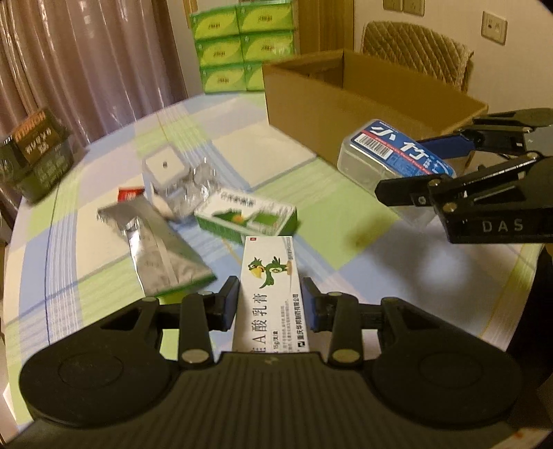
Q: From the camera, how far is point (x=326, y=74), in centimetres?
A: Approx. 48.0 centimetres
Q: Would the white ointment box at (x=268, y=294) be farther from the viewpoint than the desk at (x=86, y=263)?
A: No
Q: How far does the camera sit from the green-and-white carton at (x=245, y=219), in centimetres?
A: Approx. 29.2 centimetres
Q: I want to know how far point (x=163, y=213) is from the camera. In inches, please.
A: Approx. 12.7 inches
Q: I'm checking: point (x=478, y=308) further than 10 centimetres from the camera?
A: Yes
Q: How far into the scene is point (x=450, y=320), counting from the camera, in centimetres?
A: Approx. 20.8 centimetres
